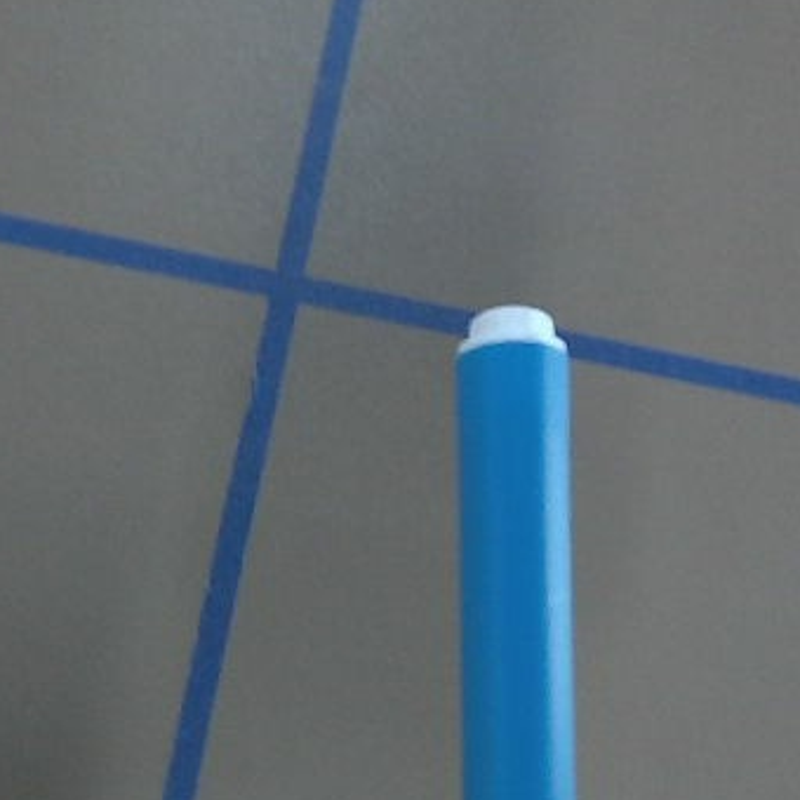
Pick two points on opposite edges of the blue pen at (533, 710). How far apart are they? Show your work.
True size ≈ 1.4 cm
Endpoints: (464, 711), (572, 710)
Apparent size = √((572 - 464)² + (711 - 710)²) = 108 px
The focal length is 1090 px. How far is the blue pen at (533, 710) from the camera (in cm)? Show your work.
Depth = focal length × true size / apparent size = 1090 × 1.4 / 108 = 14.1 cm
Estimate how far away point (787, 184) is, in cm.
41.5
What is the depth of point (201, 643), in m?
0.358
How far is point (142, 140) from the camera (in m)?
0.377
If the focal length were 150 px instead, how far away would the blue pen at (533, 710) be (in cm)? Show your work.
Depth = focal length × true size / apparent size = 150 × 1.4 / 108 = 1.9 cm
